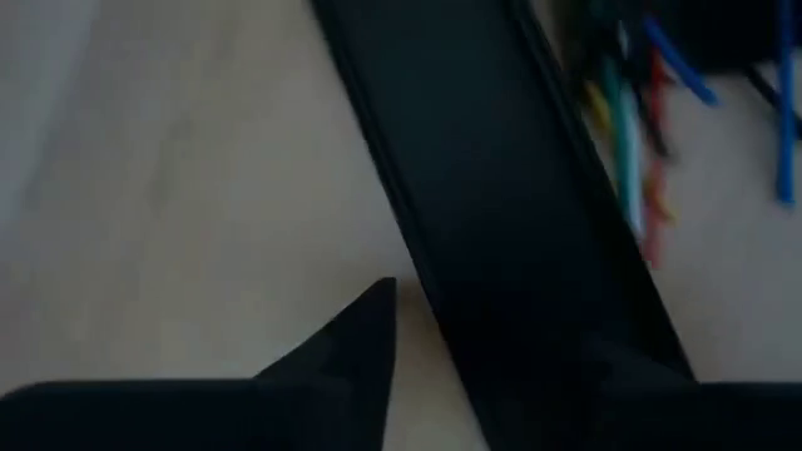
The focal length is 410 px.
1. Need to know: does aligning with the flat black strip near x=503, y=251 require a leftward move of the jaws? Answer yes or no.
No
